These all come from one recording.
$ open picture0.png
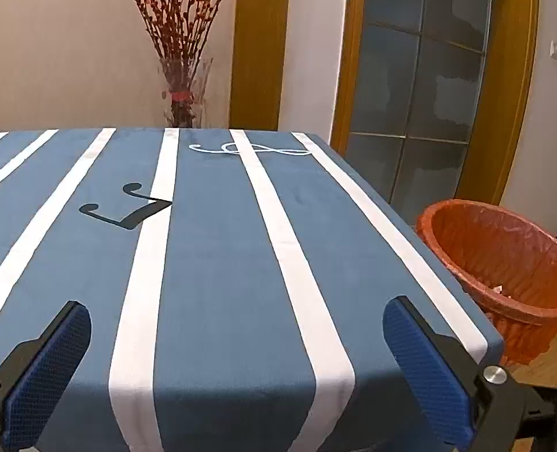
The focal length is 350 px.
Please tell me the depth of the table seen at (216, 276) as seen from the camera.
295 mm
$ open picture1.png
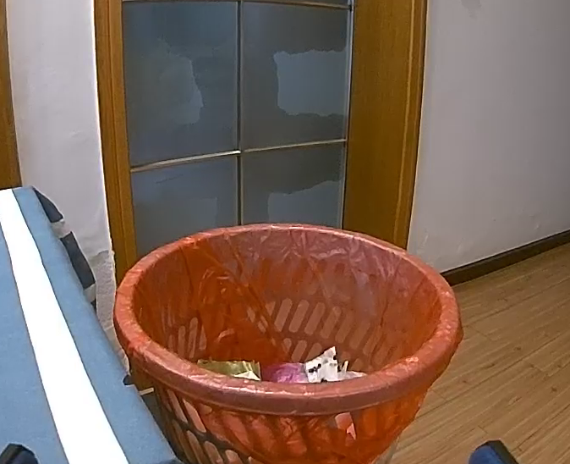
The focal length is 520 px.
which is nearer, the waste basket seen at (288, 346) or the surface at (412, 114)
the waste basket seen at (288, 346)
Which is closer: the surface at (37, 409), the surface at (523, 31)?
the surface at (37, 409)
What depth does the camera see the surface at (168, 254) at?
481 mm
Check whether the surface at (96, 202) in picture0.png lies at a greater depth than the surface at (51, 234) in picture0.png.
yes
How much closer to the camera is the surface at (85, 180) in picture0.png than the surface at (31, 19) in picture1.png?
532 mm
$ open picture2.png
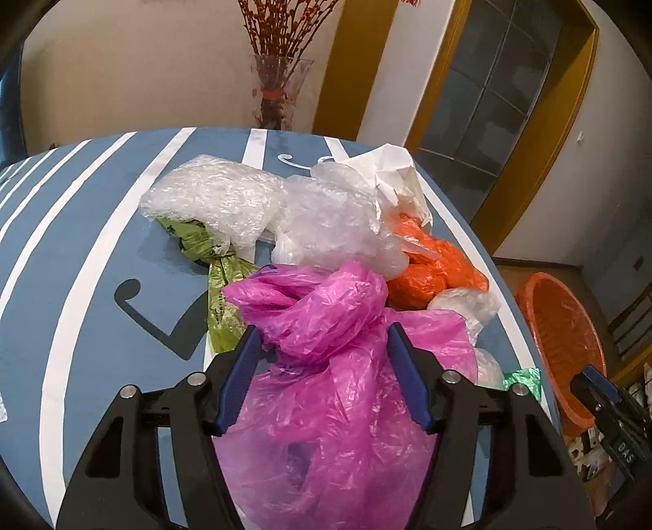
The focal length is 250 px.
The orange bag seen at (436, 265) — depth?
181 mm
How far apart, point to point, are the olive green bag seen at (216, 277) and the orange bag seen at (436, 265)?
161 mm
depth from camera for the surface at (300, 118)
741 mm
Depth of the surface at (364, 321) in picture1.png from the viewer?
532 mm
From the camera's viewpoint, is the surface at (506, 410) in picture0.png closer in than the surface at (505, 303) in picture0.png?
yes
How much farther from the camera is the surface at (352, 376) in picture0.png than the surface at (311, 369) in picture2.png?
116 mm
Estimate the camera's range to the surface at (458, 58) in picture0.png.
1453 mm
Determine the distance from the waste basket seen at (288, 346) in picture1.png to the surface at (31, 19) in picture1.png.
888 mm
